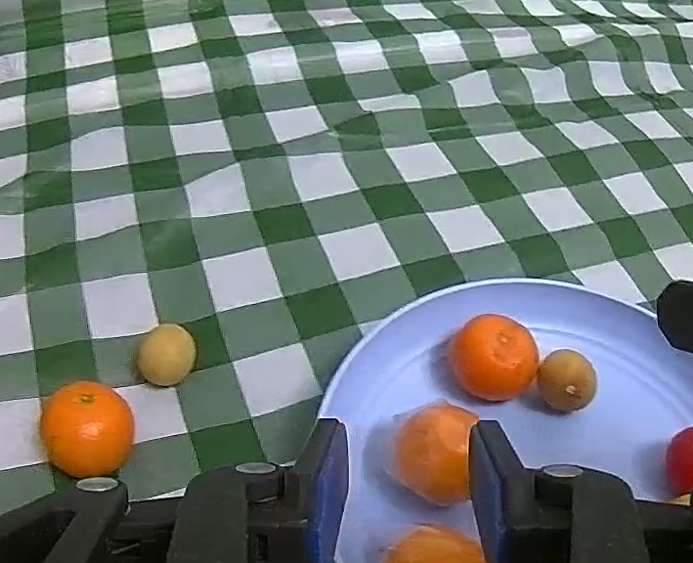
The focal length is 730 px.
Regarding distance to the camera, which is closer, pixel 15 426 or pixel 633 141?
pixel 15 426

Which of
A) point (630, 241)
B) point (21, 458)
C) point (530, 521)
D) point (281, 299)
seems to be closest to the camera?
point (530, 521)

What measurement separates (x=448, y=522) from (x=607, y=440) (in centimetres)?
8.4

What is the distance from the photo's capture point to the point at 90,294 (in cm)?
33.0

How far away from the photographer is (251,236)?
363 mm

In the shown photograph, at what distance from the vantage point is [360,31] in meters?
0.499

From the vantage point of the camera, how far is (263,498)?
10.5cm

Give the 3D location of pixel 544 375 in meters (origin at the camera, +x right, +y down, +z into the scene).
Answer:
(0.083, 0.040, 0.298)

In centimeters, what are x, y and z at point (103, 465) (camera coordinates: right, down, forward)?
(-9.4, 7.0, 26.2)

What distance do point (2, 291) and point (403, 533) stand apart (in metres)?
0.215

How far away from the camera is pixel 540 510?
99 millimetres

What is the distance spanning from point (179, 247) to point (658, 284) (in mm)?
255

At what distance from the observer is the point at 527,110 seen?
0.461 m

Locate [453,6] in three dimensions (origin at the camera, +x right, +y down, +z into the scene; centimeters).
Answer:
(8.2, -21.8, 54.2)

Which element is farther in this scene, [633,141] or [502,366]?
[633,141]

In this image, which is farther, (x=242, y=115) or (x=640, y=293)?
(x=242, y=115)

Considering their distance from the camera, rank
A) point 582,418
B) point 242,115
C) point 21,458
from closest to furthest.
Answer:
point 21,458, point 582,418, point 242,115

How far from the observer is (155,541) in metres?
0.093

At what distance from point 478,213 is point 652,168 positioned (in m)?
0.135

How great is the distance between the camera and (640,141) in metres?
0.451

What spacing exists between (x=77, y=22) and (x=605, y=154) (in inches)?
14.67

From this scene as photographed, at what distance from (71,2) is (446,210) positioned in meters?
0.302

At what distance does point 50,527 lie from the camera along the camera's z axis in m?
0.086
